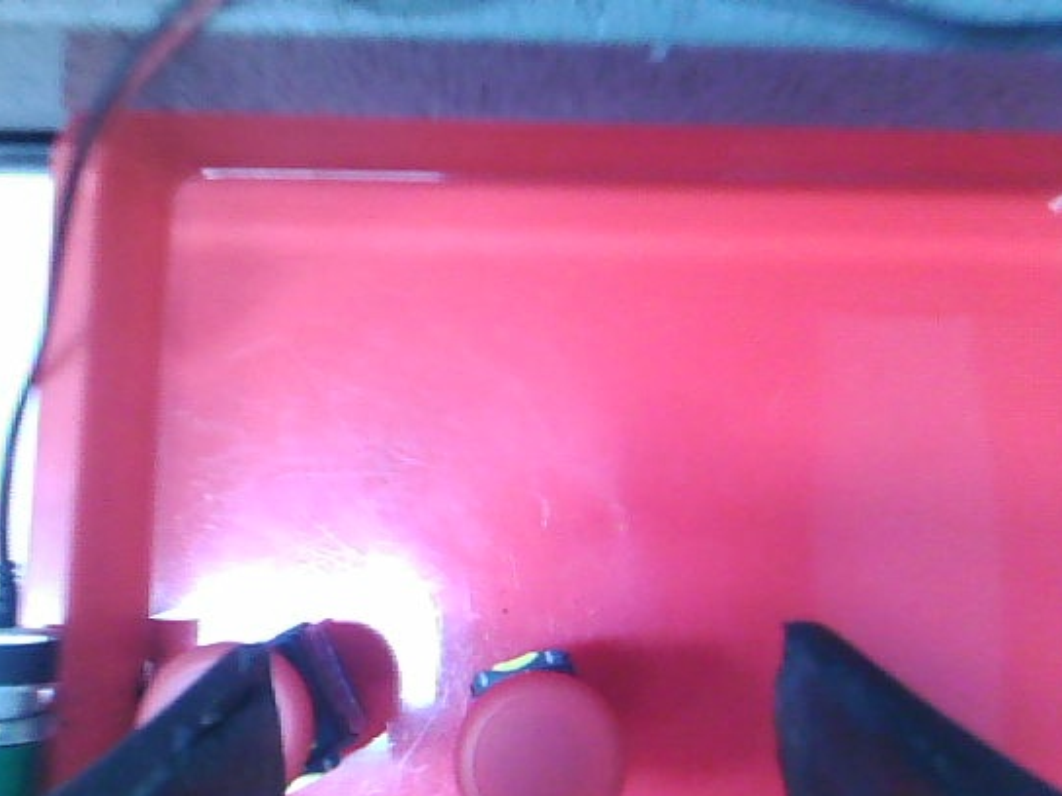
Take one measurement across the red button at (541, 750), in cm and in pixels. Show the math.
Actual span ≈ 3.7 cm
Opposite edges: (455, 750), (623, 750)
Span in the image = 623 − 455 = 168 px
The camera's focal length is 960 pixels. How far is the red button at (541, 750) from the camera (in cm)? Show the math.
Depth = focal length × actual span / span in the image = 960 × 3.7 / 168 = 21.1 cm
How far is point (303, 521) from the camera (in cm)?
29.3
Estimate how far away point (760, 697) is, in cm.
28.7
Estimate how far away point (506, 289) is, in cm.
30.4
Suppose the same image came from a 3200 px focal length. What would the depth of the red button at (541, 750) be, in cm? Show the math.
Depth = focal length × actual span / span in the image = 3200 × 3.7 / 168 = 70.5 cm
